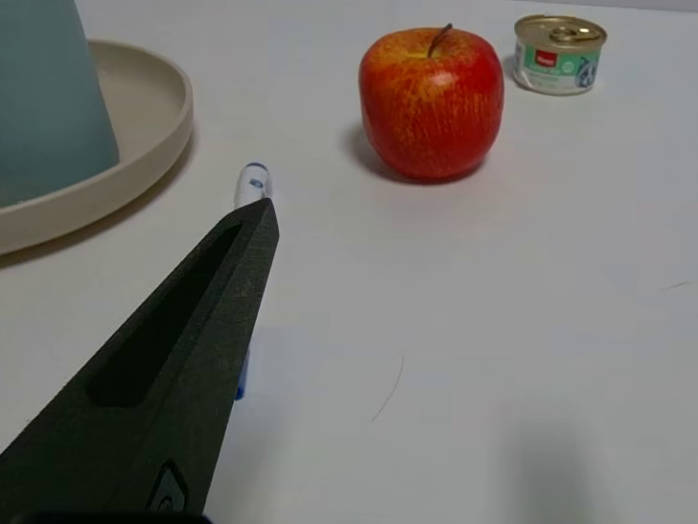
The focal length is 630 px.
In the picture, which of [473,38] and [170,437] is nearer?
[170,437]

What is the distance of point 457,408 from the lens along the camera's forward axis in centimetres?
22.8

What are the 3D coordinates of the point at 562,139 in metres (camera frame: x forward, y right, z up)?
(0.377, 0.135, 0.077)

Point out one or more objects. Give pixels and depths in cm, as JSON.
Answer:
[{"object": "plate", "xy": [146, 101], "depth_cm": 40.7}]

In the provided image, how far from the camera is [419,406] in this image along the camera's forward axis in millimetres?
230

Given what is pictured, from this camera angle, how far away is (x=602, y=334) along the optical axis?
0.250 m

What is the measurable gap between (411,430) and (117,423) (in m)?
0.155

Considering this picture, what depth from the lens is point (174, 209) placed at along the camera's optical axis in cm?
33.3

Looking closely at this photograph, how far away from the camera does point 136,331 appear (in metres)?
0.095

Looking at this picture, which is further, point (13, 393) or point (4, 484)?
point (13, 393)

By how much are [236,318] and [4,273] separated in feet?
0.751

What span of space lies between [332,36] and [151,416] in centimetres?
47.6

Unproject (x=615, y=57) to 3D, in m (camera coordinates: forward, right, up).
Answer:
(0.477, 0.216, 0.167)

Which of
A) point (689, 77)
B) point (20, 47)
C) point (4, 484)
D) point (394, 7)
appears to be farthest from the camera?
point (394, 7)

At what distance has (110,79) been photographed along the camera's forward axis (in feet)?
1.399

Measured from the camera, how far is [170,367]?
90 mm

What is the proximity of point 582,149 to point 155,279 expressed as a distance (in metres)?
0.250

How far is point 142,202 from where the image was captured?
338mm
